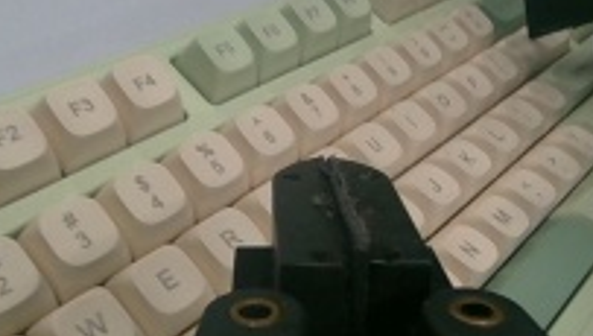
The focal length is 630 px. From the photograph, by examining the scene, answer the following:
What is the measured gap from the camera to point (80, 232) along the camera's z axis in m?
0.12

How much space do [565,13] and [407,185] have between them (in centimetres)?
9.9

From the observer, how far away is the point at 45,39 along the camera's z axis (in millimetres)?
207

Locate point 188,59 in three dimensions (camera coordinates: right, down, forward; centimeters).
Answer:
(-2.9, -2.8, 16.8)

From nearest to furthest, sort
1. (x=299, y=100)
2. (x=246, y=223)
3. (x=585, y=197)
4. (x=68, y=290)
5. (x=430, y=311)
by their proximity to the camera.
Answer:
(x=430, y=311) < (x=68, y=290) < (x=246, y=223) < (x=299, y=100) < (x=585, y=197)

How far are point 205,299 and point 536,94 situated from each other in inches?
5.52

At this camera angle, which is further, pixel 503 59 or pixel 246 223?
pixel 503 59

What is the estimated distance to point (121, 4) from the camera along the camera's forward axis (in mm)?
232

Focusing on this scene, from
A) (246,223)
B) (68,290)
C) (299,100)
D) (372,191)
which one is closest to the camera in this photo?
(372,191)

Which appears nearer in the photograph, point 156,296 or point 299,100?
point 156,296

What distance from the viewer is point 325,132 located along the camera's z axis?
0.553 feet

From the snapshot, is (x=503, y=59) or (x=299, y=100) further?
(x=503, y=59)

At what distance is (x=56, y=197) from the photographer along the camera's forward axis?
13.2 centimetres

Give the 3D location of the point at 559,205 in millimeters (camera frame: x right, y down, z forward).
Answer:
(77, 11, 190)

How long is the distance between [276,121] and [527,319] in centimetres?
10.0

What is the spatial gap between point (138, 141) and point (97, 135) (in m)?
0.01

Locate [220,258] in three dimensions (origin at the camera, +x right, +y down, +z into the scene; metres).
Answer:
(-0.016, 0.019, 0.132)

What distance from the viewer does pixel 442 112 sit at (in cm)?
19.2

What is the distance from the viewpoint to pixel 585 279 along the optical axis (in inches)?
6.96

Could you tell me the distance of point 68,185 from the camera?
135 mm

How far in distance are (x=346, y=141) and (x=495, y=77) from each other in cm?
7.2

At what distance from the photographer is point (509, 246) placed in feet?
0.55

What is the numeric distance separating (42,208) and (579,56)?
20.2cm
